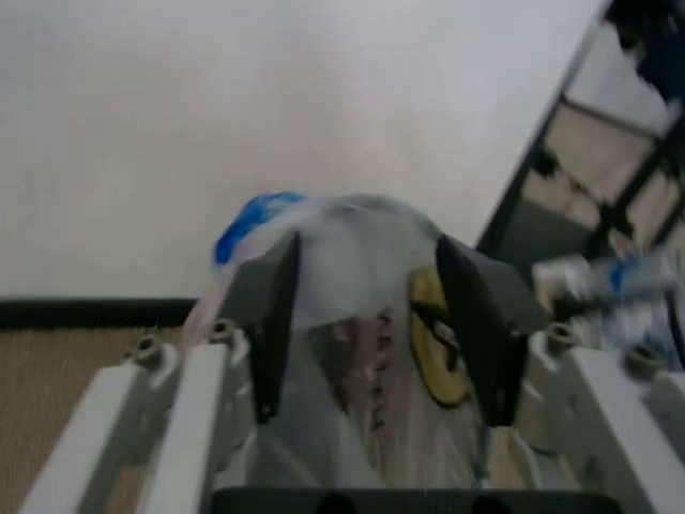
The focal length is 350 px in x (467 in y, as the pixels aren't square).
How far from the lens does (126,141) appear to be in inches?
17.98

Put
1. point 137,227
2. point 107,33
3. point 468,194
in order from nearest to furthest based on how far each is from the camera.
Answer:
point 107,33 < point 137,227 < point 468,194

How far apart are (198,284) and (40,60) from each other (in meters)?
0.31

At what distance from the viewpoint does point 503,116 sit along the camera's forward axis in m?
0.61

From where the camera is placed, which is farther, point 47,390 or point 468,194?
point 468,194

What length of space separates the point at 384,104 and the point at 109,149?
390 millimetres

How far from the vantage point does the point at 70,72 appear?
0.40 m

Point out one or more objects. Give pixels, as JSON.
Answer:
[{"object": "bag", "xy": [353, 312]}]

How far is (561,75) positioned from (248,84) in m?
0.54

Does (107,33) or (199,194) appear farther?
(199,194)

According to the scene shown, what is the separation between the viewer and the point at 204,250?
0.58m

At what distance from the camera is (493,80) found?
0.57 metres

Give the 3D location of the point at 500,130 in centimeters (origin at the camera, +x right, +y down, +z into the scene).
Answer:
(29.4, -17.8, 63.2)

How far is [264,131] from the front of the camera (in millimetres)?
505

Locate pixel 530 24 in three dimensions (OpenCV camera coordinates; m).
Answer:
(0.298, -0.276, 0.536)

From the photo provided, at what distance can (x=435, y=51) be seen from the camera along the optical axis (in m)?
0.52

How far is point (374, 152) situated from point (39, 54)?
17.34 inches

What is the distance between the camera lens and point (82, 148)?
17.55 inches
